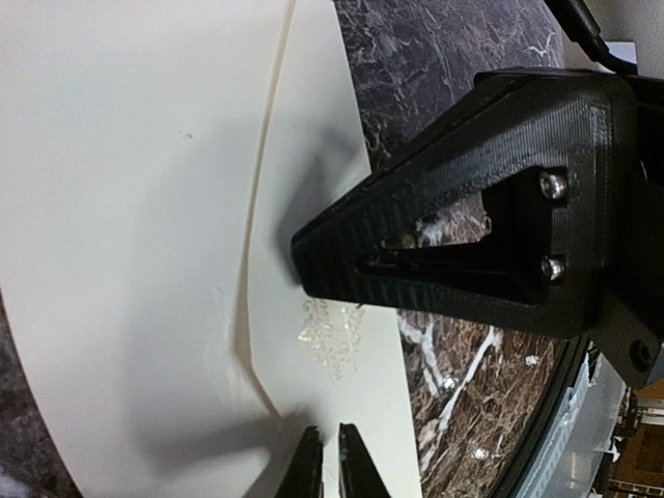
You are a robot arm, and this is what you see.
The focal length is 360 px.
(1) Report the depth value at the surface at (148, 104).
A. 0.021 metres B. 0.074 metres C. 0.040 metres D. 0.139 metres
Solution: B
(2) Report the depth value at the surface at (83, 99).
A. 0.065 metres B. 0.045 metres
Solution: A
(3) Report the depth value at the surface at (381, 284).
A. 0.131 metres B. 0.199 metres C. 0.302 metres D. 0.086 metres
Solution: D
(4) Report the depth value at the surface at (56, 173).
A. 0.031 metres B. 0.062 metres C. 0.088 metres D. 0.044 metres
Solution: B
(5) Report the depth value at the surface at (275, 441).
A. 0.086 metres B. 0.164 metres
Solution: A
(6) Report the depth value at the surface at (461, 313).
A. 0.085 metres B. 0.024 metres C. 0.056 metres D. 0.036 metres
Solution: A
